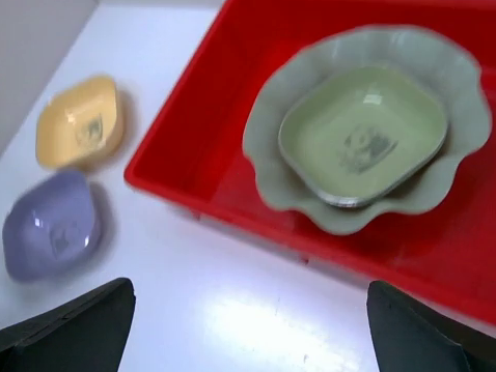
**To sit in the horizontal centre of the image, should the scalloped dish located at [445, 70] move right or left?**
left

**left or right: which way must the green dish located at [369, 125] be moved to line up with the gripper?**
left

